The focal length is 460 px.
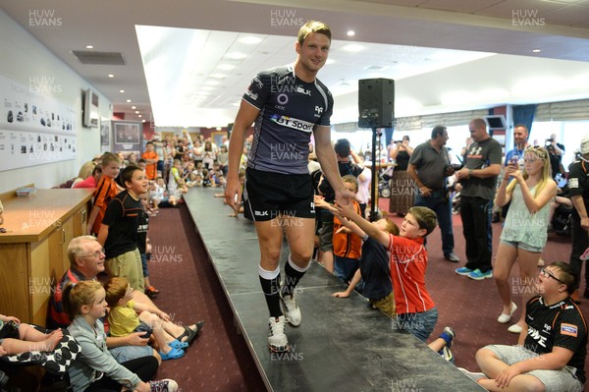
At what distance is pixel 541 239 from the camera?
11.3 feet

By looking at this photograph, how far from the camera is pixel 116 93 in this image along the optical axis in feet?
42.6

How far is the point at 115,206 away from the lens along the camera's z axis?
143 inches

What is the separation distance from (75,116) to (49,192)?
13.2 ft

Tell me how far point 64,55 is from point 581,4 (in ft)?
23.5

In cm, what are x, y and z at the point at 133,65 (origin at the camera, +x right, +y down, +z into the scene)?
(-288, -234, 827)

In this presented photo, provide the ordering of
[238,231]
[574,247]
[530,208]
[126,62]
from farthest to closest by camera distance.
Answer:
[126,62] > [238,231] > [574,247] > [530,208]

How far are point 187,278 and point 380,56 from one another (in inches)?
317

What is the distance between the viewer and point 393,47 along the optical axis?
33.4 feet

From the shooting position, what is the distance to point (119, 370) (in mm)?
2432

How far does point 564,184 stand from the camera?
8.48m

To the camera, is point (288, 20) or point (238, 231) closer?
point (288, 20)

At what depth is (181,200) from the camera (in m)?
11.3

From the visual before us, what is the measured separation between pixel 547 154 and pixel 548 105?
34.8ft

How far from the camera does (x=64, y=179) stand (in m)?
7.96

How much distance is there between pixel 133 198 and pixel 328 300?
178 centimetres

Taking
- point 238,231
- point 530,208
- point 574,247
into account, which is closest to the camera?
point 530,208

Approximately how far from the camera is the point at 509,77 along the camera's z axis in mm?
11969

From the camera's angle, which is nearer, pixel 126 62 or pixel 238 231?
pixel 238 231

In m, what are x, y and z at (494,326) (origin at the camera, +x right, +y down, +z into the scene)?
(1.64, 1.07, 3.79)

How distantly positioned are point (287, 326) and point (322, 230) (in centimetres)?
154

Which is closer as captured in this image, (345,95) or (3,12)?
(3,12)

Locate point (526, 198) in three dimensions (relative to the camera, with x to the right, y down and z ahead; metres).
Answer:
(1.78, 0.02, 3.53)
